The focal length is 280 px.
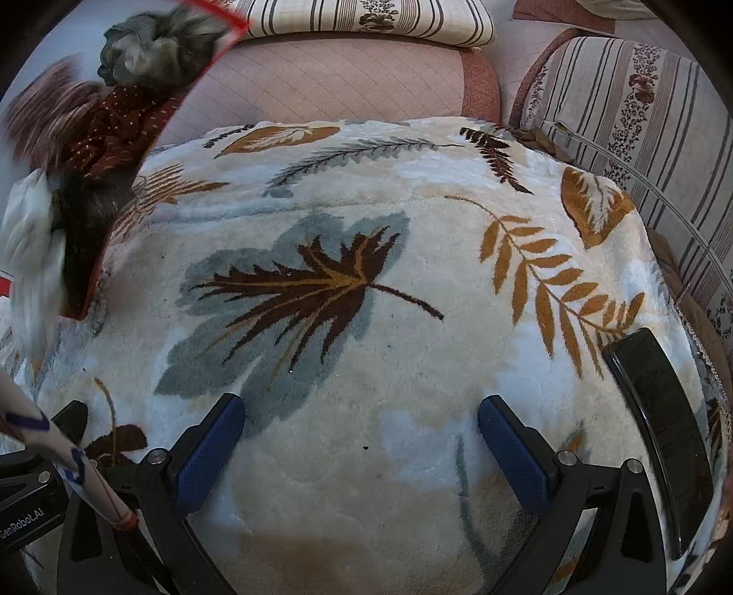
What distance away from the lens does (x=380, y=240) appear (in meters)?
0.17

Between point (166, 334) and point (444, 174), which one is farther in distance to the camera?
point (444, 174)

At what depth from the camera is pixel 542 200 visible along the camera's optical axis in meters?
0.23

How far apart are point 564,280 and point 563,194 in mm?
175

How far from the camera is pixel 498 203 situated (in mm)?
206

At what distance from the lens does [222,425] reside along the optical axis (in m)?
0.09

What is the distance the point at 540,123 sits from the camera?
1.129ft

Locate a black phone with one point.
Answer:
(660,430)

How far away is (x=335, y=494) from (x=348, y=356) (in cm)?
5.9

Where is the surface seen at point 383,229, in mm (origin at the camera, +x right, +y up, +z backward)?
(14, 56, -177)

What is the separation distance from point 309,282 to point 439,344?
75 mm

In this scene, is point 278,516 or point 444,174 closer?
point 278,516

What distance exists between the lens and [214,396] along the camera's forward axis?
106 mm

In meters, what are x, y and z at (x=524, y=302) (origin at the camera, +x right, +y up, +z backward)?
(0.094, 0.008, -0.143)

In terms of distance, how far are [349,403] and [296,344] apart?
3.7 centimetres

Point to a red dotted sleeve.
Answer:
(119, 123)

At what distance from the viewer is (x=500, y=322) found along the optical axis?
133 millimetres

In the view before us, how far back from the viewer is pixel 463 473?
3.50 inches

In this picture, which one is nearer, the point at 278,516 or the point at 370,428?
the point at 278,516
